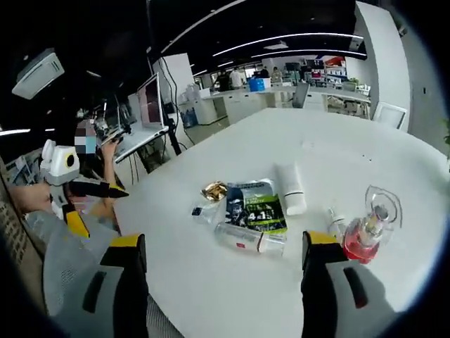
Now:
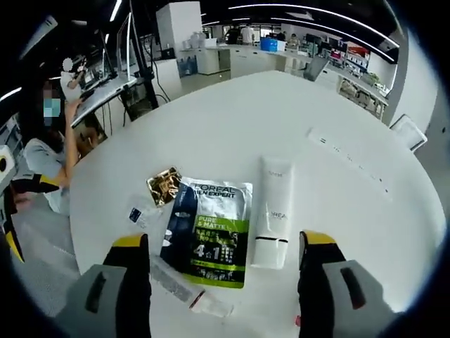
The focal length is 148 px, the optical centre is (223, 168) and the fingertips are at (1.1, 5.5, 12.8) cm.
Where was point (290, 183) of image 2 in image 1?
[295, 170]
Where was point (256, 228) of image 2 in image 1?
[282, 194]
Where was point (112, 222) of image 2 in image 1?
[176, 222]
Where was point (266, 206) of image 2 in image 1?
[284, 183]
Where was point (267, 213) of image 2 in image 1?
[286, 185]
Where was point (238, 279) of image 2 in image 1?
[281, 227]
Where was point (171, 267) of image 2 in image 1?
[237, 226]
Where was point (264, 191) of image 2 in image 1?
[281, 178]
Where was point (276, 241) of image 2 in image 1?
[296, 194]
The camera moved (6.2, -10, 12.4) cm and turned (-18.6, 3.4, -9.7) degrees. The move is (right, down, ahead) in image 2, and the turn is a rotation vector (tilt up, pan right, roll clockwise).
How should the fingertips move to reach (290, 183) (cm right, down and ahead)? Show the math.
In image 1: (295, 170)
Lens distortion: small
Without the rotation = (295, 170) rotated by (18.6, -3.4, 9.7) degrees = (289, 133)
Parallax in y = 133 - 183 = -50 px
Pixels from centre = 133 - 168 = -35 px
Depth = (focal length * move down - pixels from centre * move ahead) / parallax = (148 * (-10) - (-35) * 12.4) / (-50) = (-1480 - (-434)) / (-50) = -1046 / (-50) = 20.9 cm
Right of the camera: about 10.2 cm
Down from the camera: about 2.3 cm
Offset = (right, down, depth) - fingertips = (10.2, 2.3, 20.9) - (1.1, 5.5, 12.8) = (9.1, -3.2, 8.1) cm
Between the fingers? no
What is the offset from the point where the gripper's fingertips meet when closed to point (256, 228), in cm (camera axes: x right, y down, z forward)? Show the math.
In image 1: (282, 194)
Lens distortion: small
Without the rotation = (282, 194) rotated by (18.6, -3.4, 9.7) degrees = (270, 154)
Parallax in y = 154 - 228 = -74 px
Pixels from centre = 154 - 168 = -14 px
Depth = (focal length * move down - pixels from centre * move ahead) / parallax = (148 * (-10) - (-14) * 12.4) / (-74) = (-1480 - (-173.6)) / (-74) = -1306.4 / (-74) = 17.7 cm
Right of the camera: about 4.2 cm
Down from the camera: about 7.7 cm
Offset = (right, down, depth) - fingertips = (4.2, 7.7, 17.7) - (1.1, 5.5, 12.8) = (3.1, 2.2, 4.9) cm
Between the fingers? no
